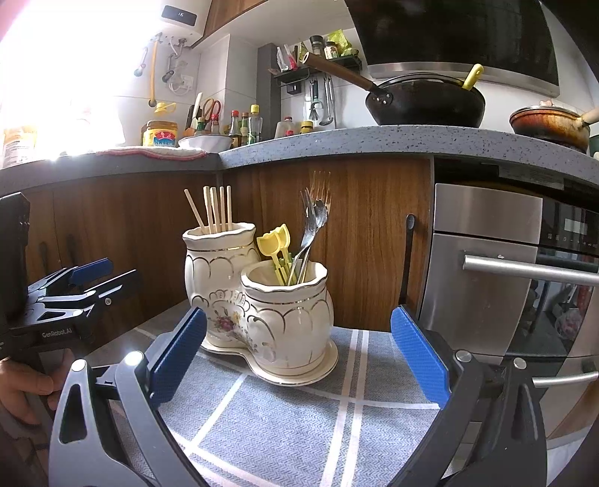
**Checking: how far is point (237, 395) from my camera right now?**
19.3 centimetres

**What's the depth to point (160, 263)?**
43.3 centimetres

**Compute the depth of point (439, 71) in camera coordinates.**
57.0 centimetres

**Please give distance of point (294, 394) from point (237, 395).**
5.8 centimetres

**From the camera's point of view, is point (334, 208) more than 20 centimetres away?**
Yes

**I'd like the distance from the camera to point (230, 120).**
88.1 centimetres

